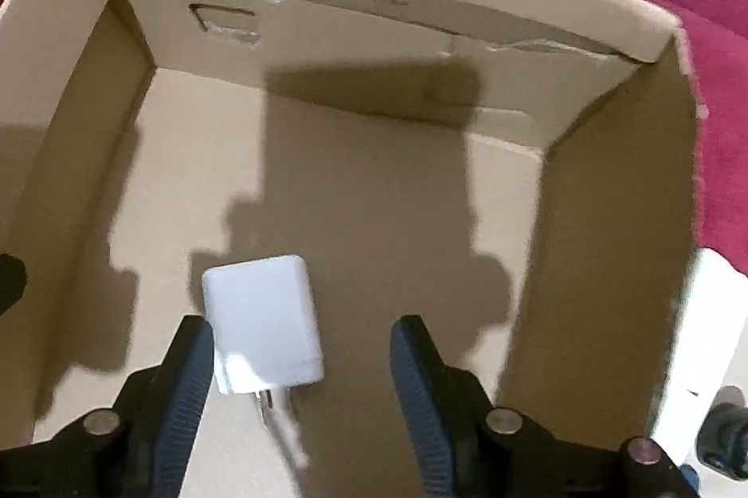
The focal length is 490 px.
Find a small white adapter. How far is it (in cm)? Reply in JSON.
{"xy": [261, 316], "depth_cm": 18.3}
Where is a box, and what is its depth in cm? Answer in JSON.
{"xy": [460, 126], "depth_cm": 21.6}
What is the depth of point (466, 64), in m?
0.17
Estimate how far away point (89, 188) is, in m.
0.21
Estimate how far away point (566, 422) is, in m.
0.13
